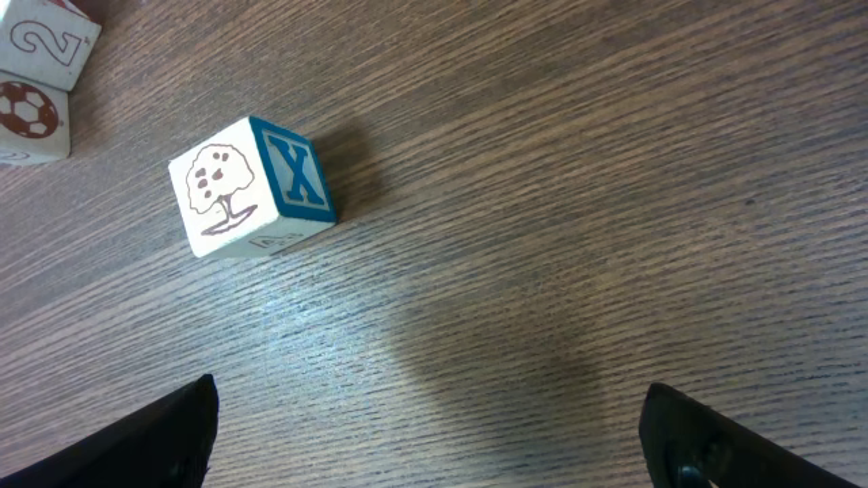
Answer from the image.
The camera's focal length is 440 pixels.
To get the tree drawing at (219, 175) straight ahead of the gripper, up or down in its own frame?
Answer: Move up.
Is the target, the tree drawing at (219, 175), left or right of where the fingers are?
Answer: The answer is left.
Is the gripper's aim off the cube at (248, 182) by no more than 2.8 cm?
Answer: No.
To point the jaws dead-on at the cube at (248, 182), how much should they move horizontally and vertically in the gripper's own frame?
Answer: You'd move 48 mm to the left and 38 mm up.
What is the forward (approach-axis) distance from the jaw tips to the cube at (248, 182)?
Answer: 40 mm more.
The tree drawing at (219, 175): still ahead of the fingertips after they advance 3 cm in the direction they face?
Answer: Yes.
